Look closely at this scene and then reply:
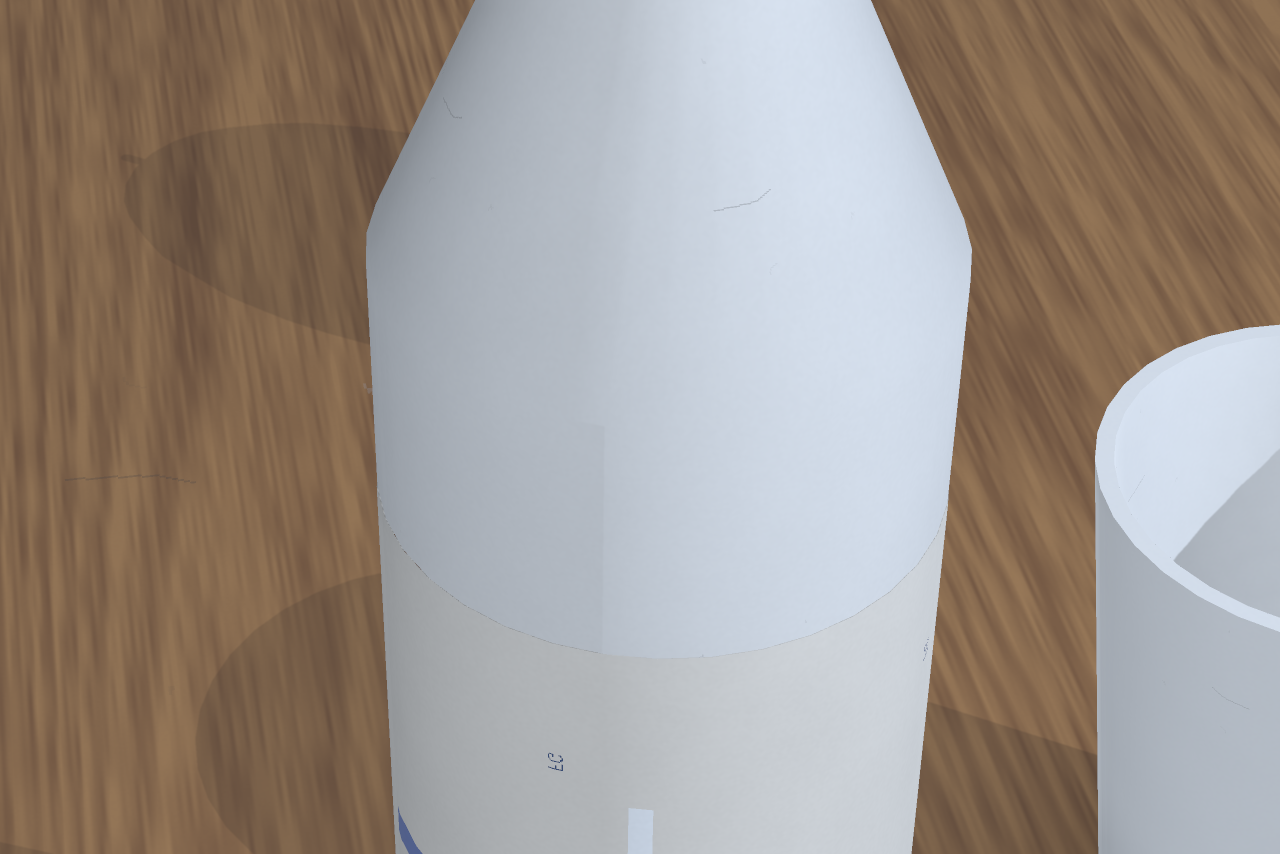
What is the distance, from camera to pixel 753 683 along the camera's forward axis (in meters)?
0.37

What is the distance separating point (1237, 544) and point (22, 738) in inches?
9.03

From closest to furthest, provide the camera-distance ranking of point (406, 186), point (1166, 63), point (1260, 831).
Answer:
point (406, 186)
point (1260, 831)
point (1166, 63)

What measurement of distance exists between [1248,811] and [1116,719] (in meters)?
0.03

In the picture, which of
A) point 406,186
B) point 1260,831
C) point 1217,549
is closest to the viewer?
point 406,186

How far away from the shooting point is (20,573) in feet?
1.98

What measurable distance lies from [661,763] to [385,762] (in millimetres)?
192

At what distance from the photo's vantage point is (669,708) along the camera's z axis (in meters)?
0.37

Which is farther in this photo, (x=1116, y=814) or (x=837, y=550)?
(x=1116, y=814)

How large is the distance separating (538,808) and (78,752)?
19.8 centimetres

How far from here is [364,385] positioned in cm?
65.3

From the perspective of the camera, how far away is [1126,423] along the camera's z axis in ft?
1.59

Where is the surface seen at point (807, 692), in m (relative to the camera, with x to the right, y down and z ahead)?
(0.021, 0.034, 0.377)

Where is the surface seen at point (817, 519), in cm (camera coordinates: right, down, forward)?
(2.1, 1.1, 35.9)

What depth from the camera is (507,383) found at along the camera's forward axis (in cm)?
34.8

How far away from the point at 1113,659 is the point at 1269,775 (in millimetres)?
32

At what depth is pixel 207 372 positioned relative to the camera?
65.6cm

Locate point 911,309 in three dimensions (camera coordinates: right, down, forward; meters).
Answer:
(0.032, -0.014, 0.355)

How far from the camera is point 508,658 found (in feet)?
1.23

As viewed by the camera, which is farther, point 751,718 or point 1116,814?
point 1116,814

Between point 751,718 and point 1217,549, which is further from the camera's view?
point 1217,549

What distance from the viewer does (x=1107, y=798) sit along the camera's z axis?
1.661ft

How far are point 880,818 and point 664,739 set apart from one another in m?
0.04
